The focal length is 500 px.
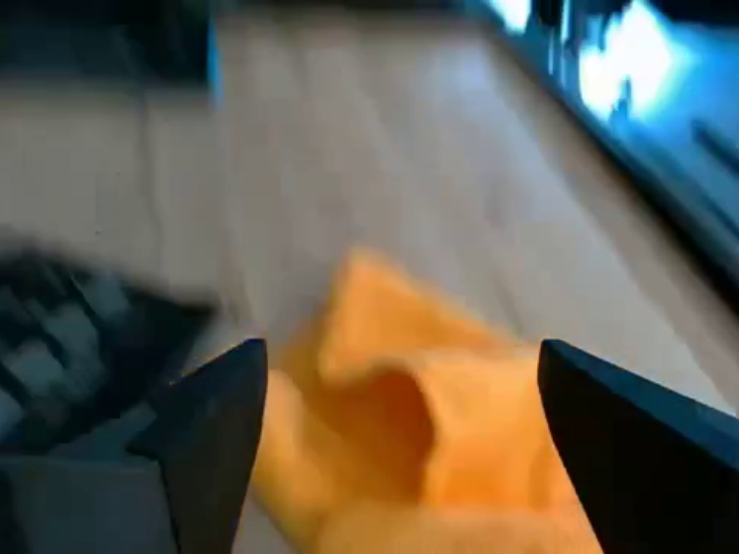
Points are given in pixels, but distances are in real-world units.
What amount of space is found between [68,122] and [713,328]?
1.419ft

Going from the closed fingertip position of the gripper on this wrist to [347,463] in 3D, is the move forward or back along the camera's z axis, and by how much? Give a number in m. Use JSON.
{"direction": "forward", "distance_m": 0.103}

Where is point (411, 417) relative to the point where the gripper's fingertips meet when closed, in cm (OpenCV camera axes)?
(0.7, 3.8, 9.2)

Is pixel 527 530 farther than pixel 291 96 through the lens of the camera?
No

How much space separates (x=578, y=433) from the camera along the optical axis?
9.0 cm

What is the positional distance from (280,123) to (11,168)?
16.3 centimetres

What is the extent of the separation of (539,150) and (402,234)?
16.0 cm

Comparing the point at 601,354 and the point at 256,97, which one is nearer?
the point at 601,354

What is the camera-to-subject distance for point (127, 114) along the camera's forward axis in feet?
1.053

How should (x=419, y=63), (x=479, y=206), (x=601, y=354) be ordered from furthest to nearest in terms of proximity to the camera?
(x=419, y=63) > (x=479, y=206) > (x=601, y=354)

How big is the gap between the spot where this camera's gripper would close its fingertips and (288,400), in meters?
0.128

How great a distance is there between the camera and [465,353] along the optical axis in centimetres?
23.4

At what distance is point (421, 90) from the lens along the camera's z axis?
41.0cm

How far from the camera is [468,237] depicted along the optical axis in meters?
0.325

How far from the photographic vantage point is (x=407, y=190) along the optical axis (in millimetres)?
337

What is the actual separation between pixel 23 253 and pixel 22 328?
41mm

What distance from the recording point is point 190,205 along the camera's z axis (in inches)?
11.44

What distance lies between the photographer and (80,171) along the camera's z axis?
0.941 ft

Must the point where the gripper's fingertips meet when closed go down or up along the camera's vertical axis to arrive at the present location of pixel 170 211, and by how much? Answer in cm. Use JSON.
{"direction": "up", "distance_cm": 5.6}

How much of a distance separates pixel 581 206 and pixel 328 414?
0.831 feet

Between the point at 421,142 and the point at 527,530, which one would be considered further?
the point at 421,142

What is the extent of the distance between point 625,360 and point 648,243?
4.33 inches

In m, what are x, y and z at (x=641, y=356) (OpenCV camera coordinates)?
(0.164, 0.048, 0.300)

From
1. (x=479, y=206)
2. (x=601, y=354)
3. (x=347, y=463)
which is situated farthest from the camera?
(x=479, y=206)

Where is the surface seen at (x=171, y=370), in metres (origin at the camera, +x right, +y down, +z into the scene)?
(-0.079, 0.037, 0.200)

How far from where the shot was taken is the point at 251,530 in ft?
0.665

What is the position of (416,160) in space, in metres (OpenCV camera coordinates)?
(0.034, -0.083, 0.357)
